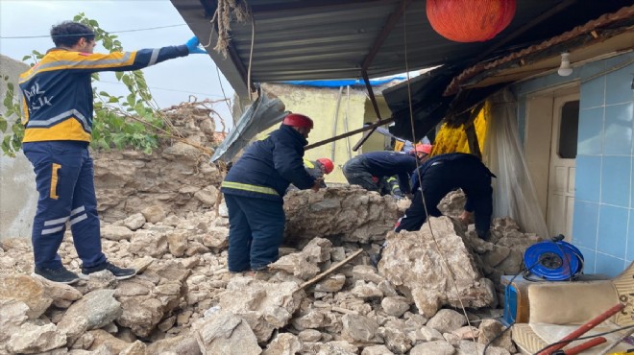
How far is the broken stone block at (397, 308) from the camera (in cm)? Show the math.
Edges: (380, 305), (409, 305)
True span: about 21.0 cm
Span in pixels = 409 - 380 = 29 px
Focal length: about 450 px
Distance from the camera = focal length * true span / span in pixels = 450 * 21.0 / 29 = 325.9 cm
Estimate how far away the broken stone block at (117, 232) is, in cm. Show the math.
Edges: (100, 229), (133, 233)
True span: about 38.1 cm
Span in pixels = sqrt((133 - 100)^2 + (233 - 229)^2) = 33 px
Distance from the camera = focal length * true span / span in pixels = 450 * 38.1 / 33 = 519.5 cm
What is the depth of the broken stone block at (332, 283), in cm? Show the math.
Edges: (314, 290), (346, 279)
True span: about 26.7 cm
Span in pixels = sqrt((346 - 314)^2 + (290 - 279)^2) = 34 px
Distance from the camera = focal length * true span / span in pixels = 450 * 26.7 / 34 = 353.4 cm
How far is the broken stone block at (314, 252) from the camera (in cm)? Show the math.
Edges: (301, 250), (331, 250)
True span: about 26.2 cm
Span in pixels = 331 - 301 = 30 px
Distance from the camera = focal length * true span / span in pixels = 450 * 26.2 / 30 = 393.0 cm
